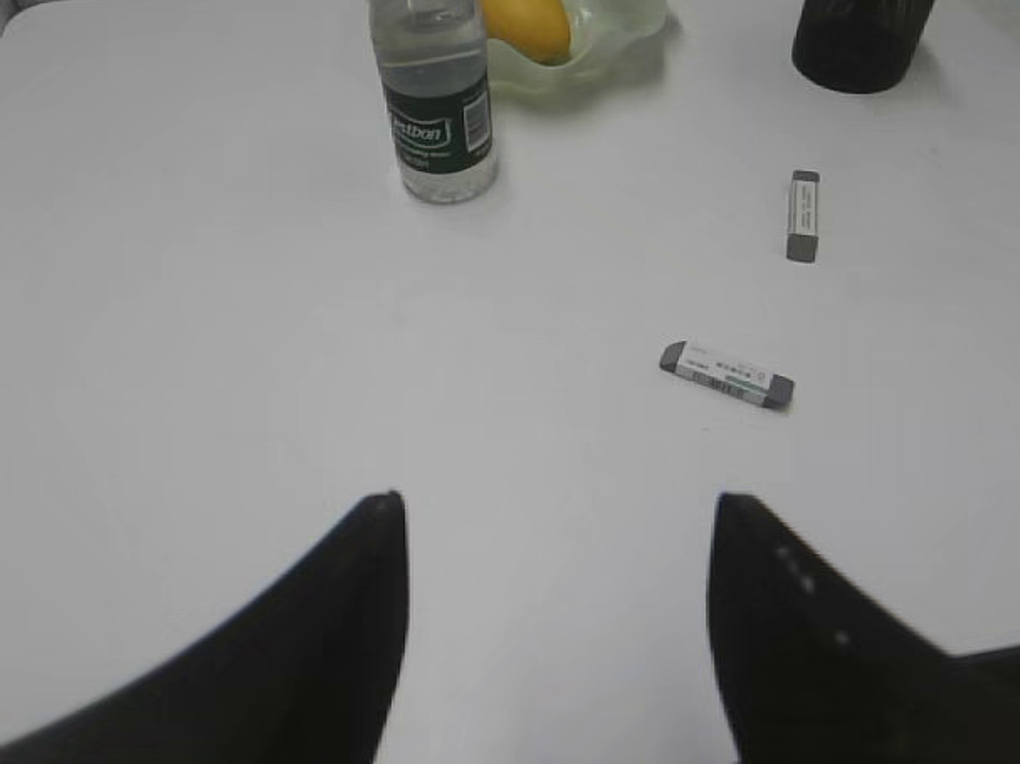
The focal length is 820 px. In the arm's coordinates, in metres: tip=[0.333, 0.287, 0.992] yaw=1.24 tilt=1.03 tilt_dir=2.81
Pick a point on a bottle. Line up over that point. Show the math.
Bottle: pixel (427, 29)
Spot straight below the gripper: below the image
Gap right in the image ≈ -0.060 m
Gap up in the image ≈ 0.326 m
Image right, in the arm's axes = (cos(yaw), sin(yaw)) = (cos(1.24), sin(1.24)) = (0.325, 0.946)
Image up, in the arm's axes = (-sin(yaw), cos(yaw)) = (-0.946, 0.325)
Move = gap right × image right + gap up × image up = -0.060 × (0.325, 0.946) + 0.326 × (-0.946, 0.325) = (-0.328, 0.049) m
New position = tip + move = (0.333, 0.287) + (-0.328, 0.049) = (0.005, 0.336) m
Distance to move = √((-0.328)² + 0.049²) = 0.332 m
Lined up before the move (within 0.02 m)? 0.332 ≥ 0.02, so no
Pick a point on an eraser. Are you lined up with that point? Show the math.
Eraser: pixel (684, 360)
Spot straight below the gripper: below the image
Gap right in the image ≈ 0.070 m
Gap up in the image ≈ 0.195 m
Image right, in the arm's axes = (cos(yaw), sin(yaw)) = (cos(1.24), sin(1.24)) = (0.325, 0.946)
Image up, in the arm's axes = (-sin(yaw), cos(yaw)) = (-0.946, 0.325)
Move = gap right × image right + gap up × image up = 0.070 × (0.325, 0.946) + 0.195 × (-0.946, 0.325) = (-0.162, 0.130) m
New position = tip + move = (0.333, 0.287) + (-0.162, 0.130) = (0.171, 0.417) m
Distance to move = √((-0.162)² + 0.130²) = 0.208 m
Lined up (within 0.02 m)? 0.208 ≥ 0.02, so no
